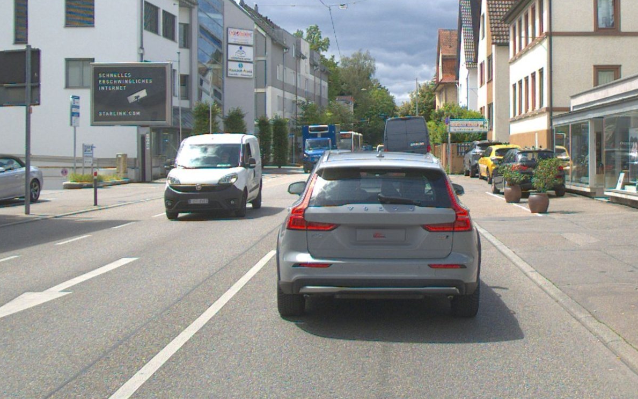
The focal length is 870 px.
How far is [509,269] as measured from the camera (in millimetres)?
11291

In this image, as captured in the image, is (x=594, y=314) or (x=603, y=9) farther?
(x=603, y=9)

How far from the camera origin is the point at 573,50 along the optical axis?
33.6 meters

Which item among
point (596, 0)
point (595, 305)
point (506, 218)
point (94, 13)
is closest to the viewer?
point (595, 305)

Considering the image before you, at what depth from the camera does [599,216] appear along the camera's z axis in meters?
18.2

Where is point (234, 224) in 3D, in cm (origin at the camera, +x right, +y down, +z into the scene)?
(-172, 48, 1808)

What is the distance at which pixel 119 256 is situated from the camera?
13.0 metres

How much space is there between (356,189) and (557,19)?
91.7 feet

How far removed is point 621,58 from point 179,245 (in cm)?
2476

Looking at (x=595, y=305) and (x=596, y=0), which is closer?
(x=595, y=305)

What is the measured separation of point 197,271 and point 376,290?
4478mm

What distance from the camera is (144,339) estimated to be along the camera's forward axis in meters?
7.23

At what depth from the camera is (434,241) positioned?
7126mm

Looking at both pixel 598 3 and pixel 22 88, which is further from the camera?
pixel 598 3

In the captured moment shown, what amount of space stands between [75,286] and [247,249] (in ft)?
13.0

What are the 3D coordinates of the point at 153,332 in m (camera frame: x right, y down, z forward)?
(-1.39, 1.07, 7.56)

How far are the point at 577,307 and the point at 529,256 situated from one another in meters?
3.99

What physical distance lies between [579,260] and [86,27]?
1649 inches

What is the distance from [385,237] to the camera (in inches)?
285

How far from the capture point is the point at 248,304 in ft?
28.9

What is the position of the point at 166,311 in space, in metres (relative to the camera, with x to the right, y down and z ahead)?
(-1.43, 1.00, 8.42)

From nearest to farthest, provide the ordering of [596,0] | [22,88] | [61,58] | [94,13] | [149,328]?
[149,328] → [22,88] → [596,0] → [61,58] → [94,13]

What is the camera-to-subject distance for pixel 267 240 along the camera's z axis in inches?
585
